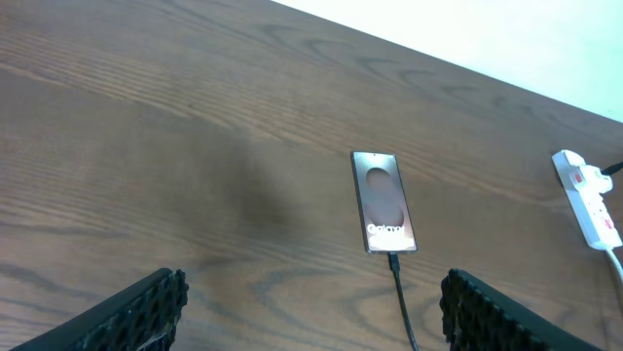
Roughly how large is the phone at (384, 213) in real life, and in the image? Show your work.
Physical span ≈ 15.9 cm
Edge pixels: (375, 152), (391, 252)
Apparent span = √((391 − 375)² + (252 − 152)²) = 101 px
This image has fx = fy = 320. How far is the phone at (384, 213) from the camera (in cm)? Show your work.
Distance from the camera = focal length × physical span / apparent span = 320 × 15.9 / 101 = 50.4 cm
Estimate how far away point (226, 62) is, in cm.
52.1
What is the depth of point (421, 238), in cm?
46.4
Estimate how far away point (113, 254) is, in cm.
33.6
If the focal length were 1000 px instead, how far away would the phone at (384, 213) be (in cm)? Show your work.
Distance from the camera = focal length × physical span / apparent span = 1000 × 15.9 / 101 = 157.4 cm
